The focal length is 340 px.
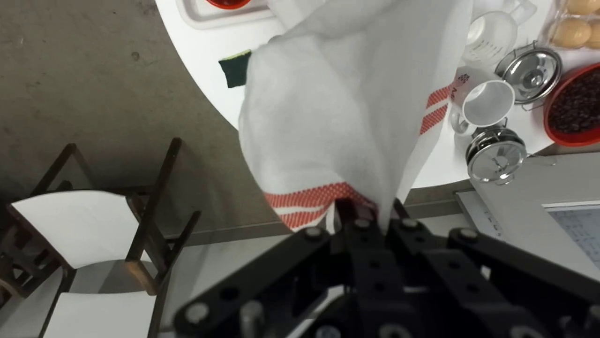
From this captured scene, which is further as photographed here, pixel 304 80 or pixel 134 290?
pixel 134 290

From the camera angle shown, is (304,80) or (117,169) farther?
(117,169)

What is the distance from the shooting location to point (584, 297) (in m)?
0.09

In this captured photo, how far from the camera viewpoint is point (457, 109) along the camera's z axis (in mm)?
582

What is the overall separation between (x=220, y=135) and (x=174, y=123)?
8.01 inches

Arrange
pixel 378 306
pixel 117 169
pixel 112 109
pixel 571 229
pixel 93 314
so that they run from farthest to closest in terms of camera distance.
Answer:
pixel 117 169 → pixel 112 109 → pixel 93 314 → pixel 571 229 → pixel 378 306

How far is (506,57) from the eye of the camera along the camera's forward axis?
1.911ft

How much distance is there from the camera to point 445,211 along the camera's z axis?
5.424 feet

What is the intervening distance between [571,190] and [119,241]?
1.77m

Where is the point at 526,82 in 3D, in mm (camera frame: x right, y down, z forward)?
(394, -150, 598)

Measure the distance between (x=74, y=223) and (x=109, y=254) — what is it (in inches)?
7.75

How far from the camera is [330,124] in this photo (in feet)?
0.52

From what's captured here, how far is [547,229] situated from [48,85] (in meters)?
1.99

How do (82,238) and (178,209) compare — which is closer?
(82,238)

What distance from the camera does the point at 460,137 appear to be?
65.5 cm

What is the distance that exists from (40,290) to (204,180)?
89.2 centimetres

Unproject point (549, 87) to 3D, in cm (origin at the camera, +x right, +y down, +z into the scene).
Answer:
(43.4, -14.1, 59.8)

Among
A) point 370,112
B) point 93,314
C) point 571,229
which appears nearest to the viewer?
point 370,112

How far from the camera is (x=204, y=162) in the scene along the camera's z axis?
162.8 cm

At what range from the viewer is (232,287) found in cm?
9.5

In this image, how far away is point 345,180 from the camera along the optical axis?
0.16 metres

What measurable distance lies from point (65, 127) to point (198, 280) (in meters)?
0.91

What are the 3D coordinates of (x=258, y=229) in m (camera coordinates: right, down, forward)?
(-0.212, 0.317, 1.804)
